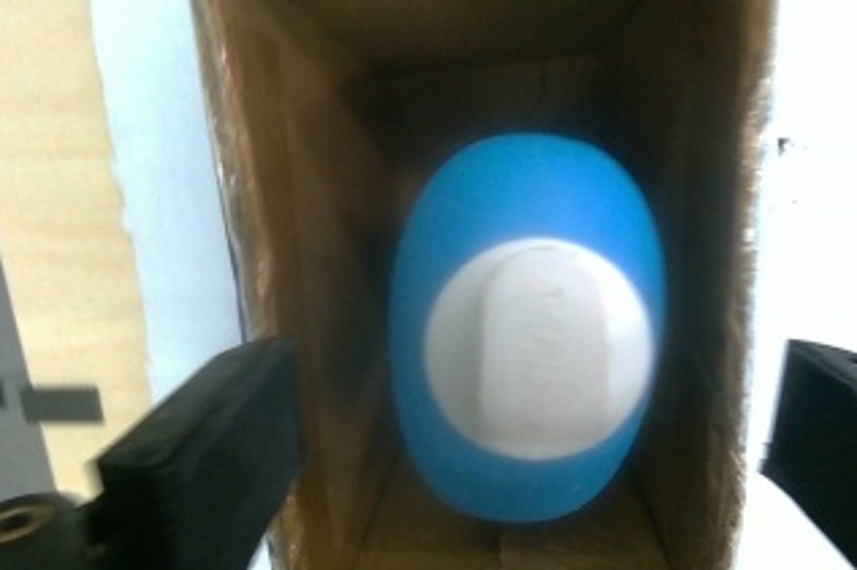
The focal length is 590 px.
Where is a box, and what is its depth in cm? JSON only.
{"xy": [356, 88], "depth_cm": 20.0}
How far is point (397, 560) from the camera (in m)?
0.153
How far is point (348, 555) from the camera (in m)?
0.153
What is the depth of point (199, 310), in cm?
29.9
